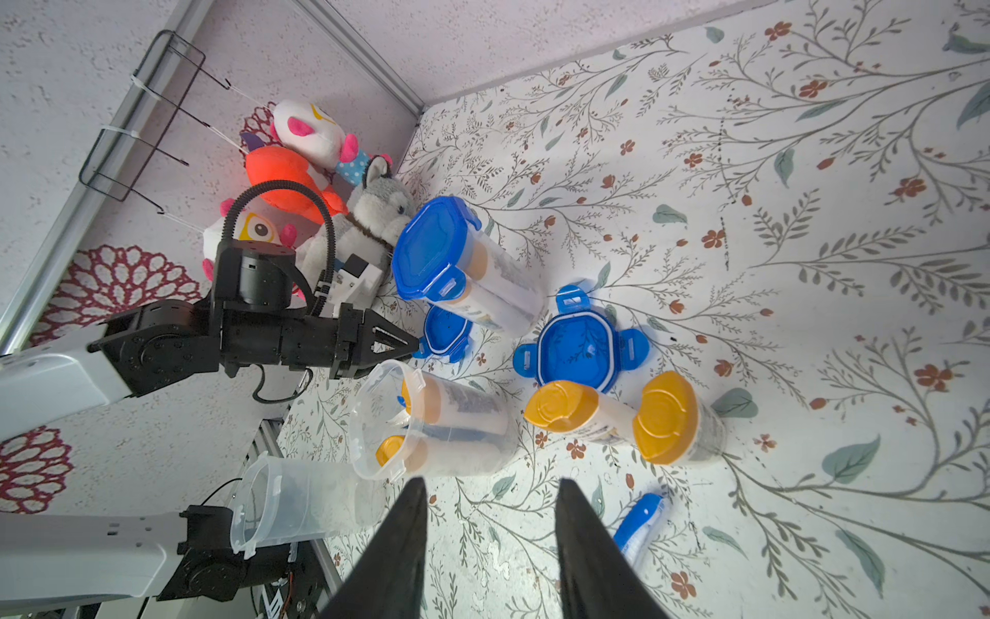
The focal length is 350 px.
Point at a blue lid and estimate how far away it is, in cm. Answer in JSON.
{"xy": [431, 278], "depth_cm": 26.9}
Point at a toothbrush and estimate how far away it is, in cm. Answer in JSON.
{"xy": [637, 530], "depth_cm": 24.2}
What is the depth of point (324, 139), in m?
0.600
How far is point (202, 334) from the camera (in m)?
0.311
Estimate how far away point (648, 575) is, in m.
0.242
